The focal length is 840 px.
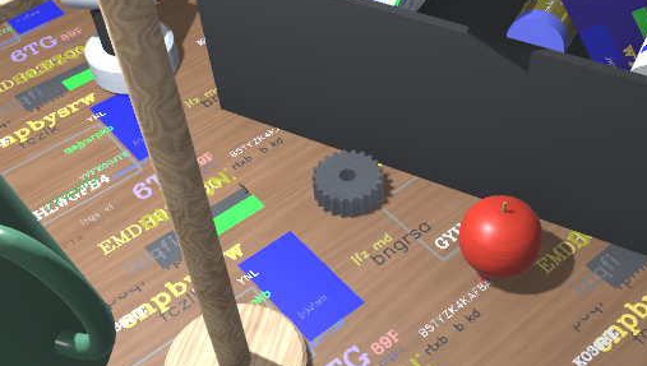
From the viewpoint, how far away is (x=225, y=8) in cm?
71.6

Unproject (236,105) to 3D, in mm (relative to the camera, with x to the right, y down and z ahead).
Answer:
(-82, -74, 804)

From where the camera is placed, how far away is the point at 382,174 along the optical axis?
2.352ft

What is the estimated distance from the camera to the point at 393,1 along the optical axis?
2.396 ft

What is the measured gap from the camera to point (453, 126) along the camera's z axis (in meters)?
0.674

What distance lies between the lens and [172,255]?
27.63 inches

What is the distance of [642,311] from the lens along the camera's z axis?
627 millimetres

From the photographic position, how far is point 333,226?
709 millimetres

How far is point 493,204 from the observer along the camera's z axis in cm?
63.4

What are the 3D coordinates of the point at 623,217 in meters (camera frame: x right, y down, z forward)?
(0.236, 0.027, 0.646)

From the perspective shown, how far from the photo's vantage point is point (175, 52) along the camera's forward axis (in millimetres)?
854

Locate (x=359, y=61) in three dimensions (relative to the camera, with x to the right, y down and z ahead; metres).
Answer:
(0.029, -0.098, 0.678)
